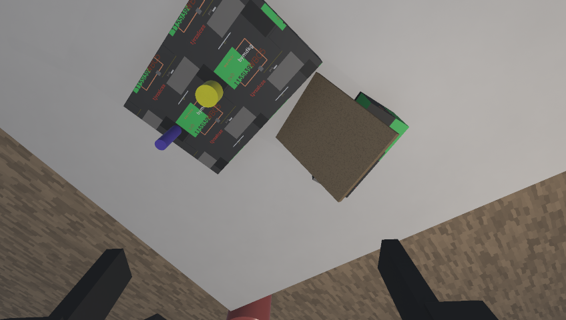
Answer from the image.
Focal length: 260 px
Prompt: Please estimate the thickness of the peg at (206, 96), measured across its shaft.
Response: About 23mm.

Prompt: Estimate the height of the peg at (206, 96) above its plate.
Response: About 22mm.

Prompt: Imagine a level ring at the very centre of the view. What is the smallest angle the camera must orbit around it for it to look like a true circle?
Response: About 28°.

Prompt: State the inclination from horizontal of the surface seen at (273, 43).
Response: About 0°.

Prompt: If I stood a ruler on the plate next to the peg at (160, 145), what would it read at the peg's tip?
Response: About 41mm.

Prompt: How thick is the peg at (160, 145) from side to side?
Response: About 12mm.

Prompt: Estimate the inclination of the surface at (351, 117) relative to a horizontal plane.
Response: About 43°.

